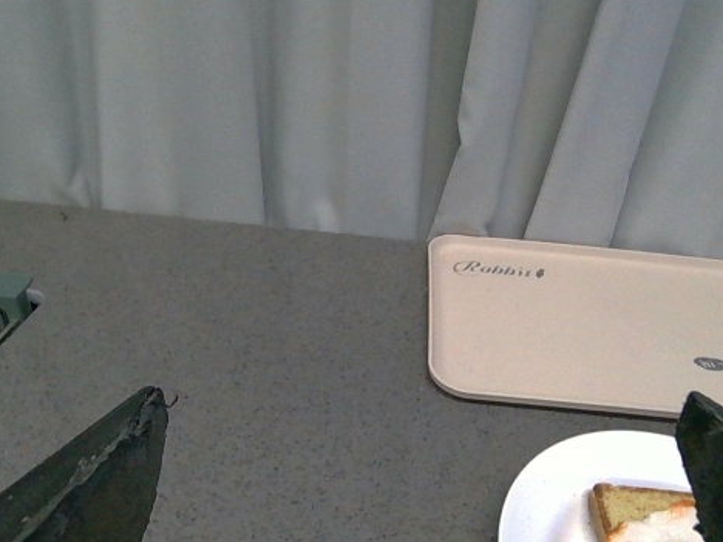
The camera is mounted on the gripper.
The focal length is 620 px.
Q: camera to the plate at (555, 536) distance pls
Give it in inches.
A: about 14.9 in
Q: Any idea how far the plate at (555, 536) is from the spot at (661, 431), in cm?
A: about 16.1 cm
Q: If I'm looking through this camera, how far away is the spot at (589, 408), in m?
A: about 0.495 m
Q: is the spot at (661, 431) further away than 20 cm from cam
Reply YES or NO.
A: YES
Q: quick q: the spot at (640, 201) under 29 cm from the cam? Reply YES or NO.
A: NO
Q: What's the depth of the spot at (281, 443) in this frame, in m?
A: about 0.448 m
